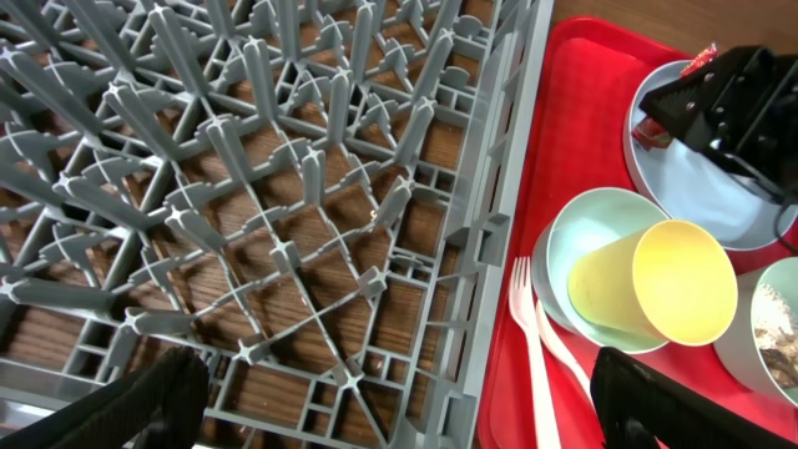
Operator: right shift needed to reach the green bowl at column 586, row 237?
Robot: Yes.
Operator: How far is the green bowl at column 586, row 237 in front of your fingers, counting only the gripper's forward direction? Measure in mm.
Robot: Roughly 227 mm.
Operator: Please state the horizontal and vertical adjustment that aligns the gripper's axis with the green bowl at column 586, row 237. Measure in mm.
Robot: 156 mm to the right and 84 mm down.
